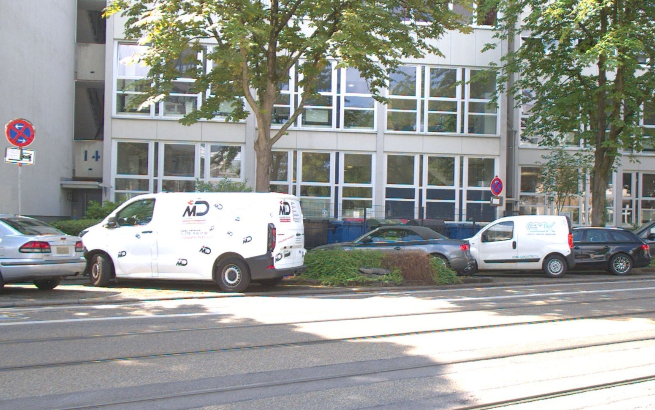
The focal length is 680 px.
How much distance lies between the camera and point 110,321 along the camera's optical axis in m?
9.07

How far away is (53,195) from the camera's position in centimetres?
2538

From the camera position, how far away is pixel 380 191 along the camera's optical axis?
29.4 meters

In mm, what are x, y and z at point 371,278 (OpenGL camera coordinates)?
(1003, -1588, -15406)

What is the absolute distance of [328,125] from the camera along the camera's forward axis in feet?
97.3

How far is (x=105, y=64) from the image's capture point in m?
27.8

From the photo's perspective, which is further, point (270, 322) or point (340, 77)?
point (340, 77)

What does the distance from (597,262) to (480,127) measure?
11.3 m

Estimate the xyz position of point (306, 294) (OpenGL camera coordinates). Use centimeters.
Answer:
(-38, -160, -1277)

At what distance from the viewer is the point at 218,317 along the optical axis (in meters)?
9.39

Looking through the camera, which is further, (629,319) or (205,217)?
(205,217)

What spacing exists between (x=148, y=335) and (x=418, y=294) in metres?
6.39

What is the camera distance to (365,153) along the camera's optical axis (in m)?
31.5

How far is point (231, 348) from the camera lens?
23.5 feet

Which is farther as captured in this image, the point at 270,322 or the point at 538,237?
the point at 538,237

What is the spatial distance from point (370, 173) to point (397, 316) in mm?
22254

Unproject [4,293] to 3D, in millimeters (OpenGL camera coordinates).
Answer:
(-5773, -1516, -12464)

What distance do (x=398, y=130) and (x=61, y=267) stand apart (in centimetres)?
1888

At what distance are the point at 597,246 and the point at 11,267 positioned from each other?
53.3 feet

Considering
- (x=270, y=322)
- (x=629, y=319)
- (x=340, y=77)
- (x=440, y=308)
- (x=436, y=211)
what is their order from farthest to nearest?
(x=340, y=77) → (x=436, y=211) → (x=440, y=308) → (x=629, y=319) → (x=270, y=322)

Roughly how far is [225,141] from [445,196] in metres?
9.73

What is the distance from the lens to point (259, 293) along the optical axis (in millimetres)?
12951

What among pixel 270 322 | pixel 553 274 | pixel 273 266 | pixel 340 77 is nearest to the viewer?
pixel 270 322
